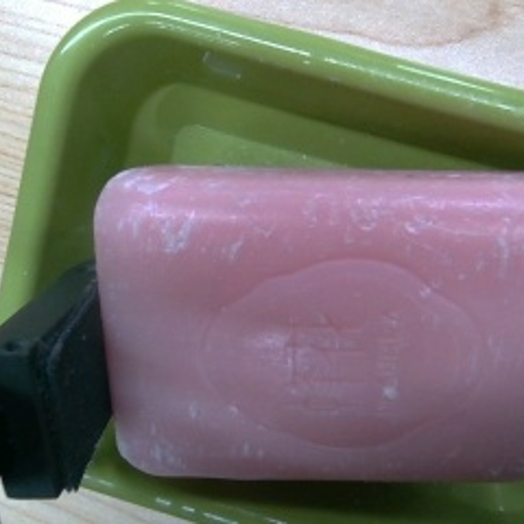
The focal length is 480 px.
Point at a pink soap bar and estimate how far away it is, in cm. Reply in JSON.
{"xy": [343, 308], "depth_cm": 6.6}
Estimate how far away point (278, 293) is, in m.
0.066
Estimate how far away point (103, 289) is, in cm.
6.9
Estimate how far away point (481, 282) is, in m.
0.065
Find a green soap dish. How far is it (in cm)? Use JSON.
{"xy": [182, 84], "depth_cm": 9.8}
